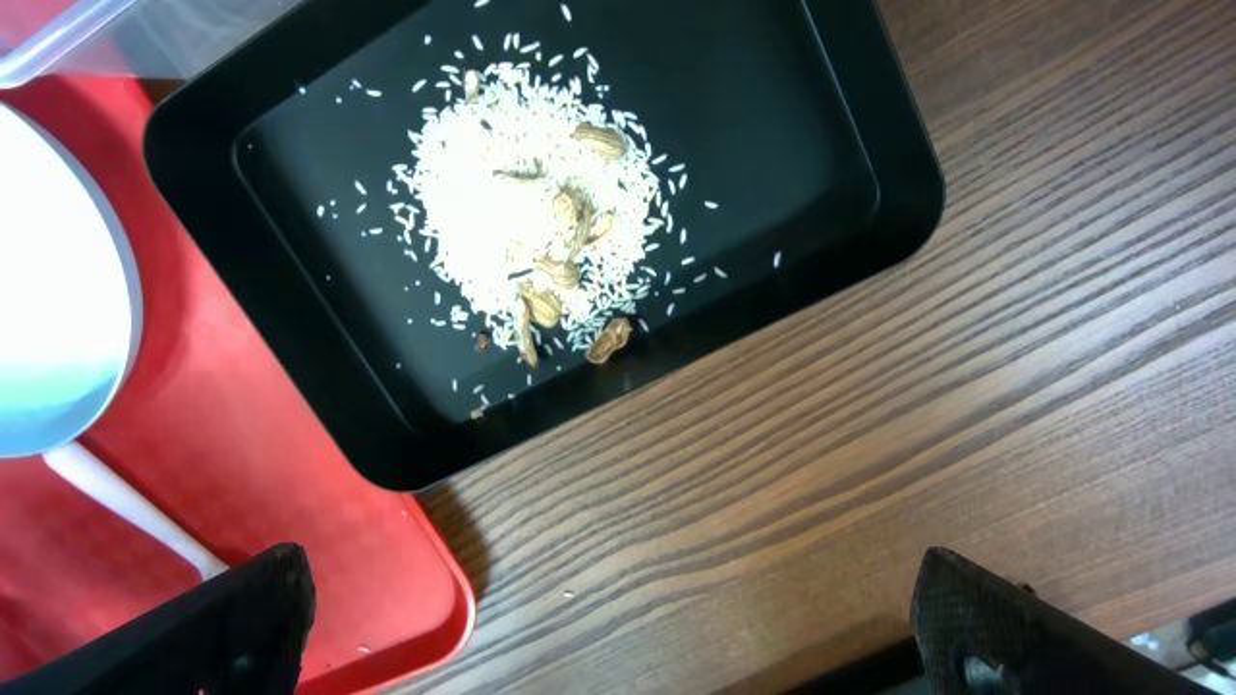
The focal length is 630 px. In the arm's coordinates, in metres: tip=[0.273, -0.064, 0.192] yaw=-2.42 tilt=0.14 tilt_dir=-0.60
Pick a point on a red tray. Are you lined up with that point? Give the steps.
Red tray: at (207, 433)
Going straight down, the gripper lands at: (630, 297)
Gap right in the picture ≈ -0.220 m
Gap up in the picture ≈ -0.076 m
Picture right, in the arm's axes = (cos(yaw), sin(yaw)) = (cos(-2.42), sin(-2.42)) = (-0.751, -0.661)
Picture up, in the arm's axes = (-sin(yaw), cos(yaw)) = (0.661, -0.751)
Move = gap right × picture right + gap up × picture up = -0.220 × (-0.751, -0.661) + (-0.076) × (0.661, -0.751) = (0.115, 0.202) m
New position = tip + move = (0.273, -0.064) + (0.115, 0.202) = (0.388, 0.138) m
Distance to move = √(0.115² + 0.202²) = 0.232 m
Lined up (within 0.02 m)? 0.232 ≥ 0.02, so no
